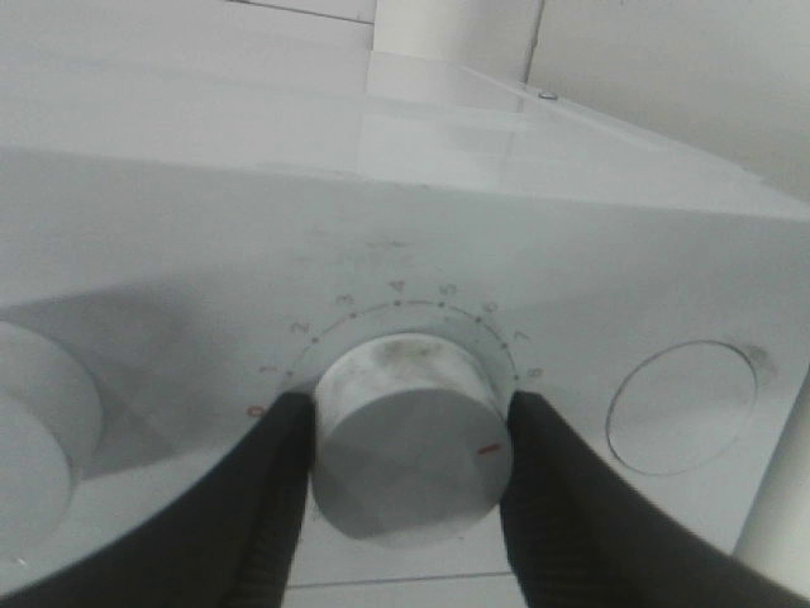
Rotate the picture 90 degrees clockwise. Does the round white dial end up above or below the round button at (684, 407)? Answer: Above.
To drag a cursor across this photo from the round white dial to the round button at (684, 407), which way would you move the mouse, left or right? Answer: Right.
